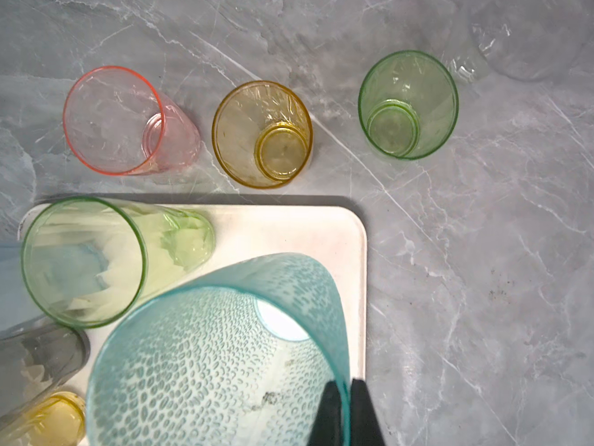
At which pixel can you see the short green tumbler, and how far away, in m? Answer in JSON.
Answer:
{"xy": [407, 104], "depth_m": 0.321}

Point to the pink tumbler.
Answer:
[115, 121]

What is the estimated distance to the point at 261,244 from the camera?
1.157 feet

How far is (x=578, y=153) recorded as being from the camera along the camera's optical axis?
29.7cm

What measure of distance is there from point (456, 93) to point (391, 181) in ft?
0.38

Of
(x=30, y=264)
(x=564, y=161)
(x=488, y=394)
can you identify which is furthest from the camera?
(x=488, y=394)

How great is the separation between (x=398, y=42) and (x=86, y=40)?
34.8 centimetres

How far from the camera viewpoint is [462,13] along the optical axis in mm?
312

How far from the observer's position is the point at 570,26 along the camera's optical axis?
293mm

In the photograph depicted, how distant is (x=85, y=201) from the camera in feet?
0.73

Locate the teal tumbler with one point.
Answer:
(218, 383)

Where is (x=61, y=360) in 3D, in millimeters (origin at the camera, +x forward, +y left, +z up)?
(350, 235, -130)

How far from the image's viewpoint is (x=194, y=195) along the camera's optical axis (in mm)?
368

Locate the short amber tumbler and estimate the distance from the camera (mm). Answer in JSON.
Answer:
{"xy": [262, 134], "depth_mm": 347}

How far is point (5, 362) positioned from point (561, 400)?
55.8 cm

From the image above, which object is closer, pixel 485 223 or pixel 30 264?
pixel 30 264

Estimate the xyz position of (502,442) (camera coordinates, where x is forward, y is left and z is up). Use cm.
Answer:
(32.0, -23.9, -23.9)

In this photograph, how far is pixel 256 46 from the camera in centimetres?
34.9

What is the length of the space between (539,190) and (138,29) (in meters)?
0.48

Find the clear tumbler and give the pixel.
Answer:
(512, 41)

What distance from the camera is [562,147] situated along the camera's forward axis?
0.982 ft

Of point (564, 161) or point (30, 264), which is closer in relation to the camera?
point (30, 264)
